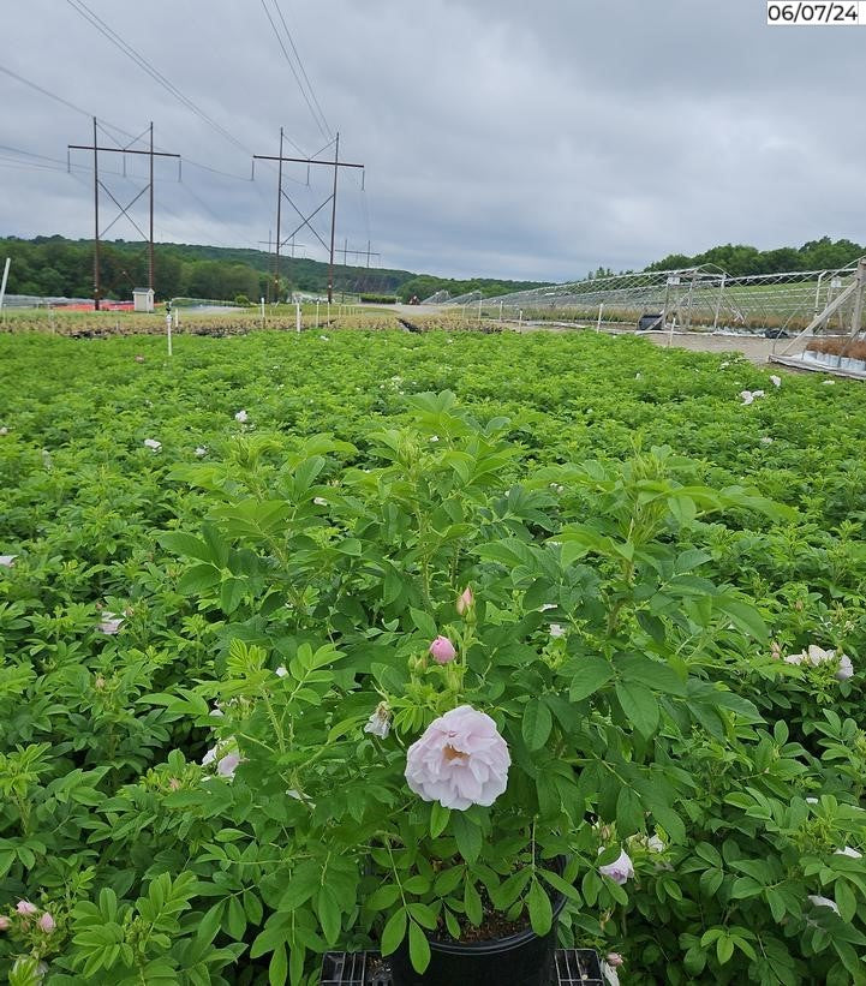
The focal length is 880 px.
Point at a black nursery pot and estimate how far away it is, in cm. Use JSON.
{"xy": [484, 960], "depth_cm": 107.7}
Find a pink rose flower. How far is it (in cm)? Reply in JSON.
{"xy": [459, 760], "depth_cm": 86.8}
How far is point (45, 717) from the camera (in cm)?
148.7
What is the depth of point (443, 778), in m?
0.868
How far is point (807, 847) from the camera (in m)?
1.219
